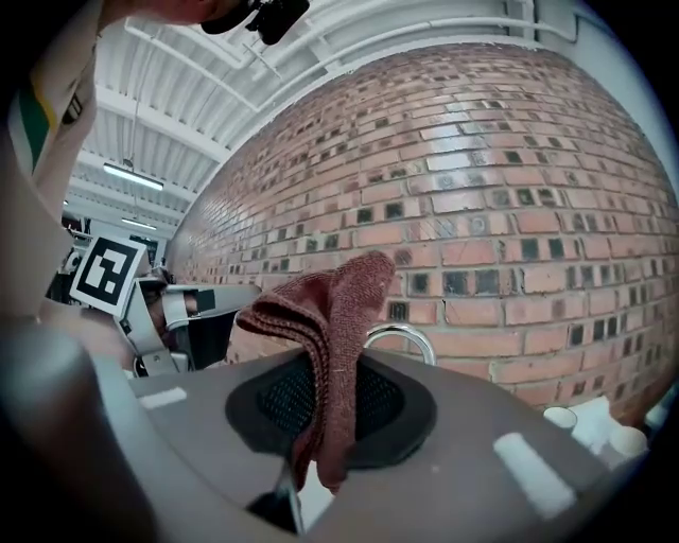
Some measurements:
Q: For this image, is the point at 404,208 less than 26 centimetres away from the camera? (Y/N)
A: N.
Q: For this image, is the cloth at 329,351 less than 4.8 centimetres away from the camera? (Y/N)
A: N.
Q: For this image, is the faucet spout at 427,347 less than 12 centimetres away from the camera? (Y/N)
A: N.
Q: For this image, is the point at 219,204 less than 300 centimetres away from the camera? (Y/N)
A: Y.
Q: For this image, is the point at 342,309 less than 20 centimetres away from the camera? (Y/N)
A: Y.
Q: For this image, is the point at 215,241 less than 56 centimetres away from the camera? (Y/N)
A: N.
